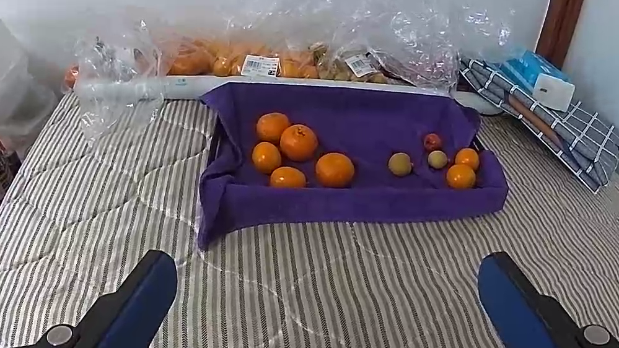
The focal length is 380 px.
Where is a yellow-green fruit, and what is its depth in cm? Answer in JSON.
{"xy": [401, 166], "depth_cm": 43.0}
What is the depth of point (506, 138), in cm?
55.5
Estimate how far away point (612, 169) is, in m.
0.478
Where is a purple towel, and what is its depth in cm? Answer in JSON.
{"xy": [363, 124], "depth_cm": 51.5}
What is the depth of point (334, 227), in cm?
37.3
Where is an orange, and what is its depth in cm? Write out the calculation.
Location: (335, 171)
Edge pixels: (315, 169), (354, 169)
Span in pixels = 354 - 315 = 39 px
Actual span ≈ 4.1 cm
Distance = focal length · actual span / span in pixels = 380 · 4.1 / 39 = 39.9 cm
